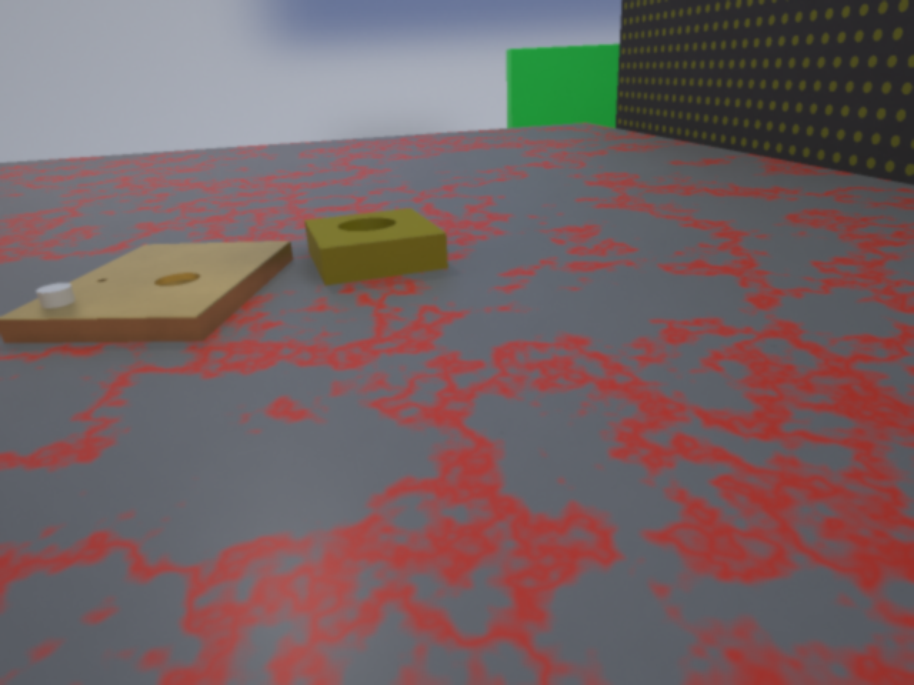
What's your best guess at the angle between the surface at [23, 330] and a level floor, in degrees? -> 90
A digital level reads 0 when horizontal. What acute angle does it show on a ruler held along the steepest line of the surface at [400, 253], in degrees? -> 90
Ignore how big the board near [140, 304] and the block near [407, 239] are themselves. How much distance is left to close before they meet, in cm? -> 1
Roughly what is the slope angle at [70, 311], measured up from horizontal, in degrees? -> 2
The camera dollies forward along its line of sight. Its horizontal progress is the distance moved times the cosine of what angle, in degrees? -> 24
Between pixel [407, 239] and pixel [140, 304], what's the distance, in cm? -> 14
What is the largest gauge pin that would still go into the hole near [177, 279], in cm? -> 2
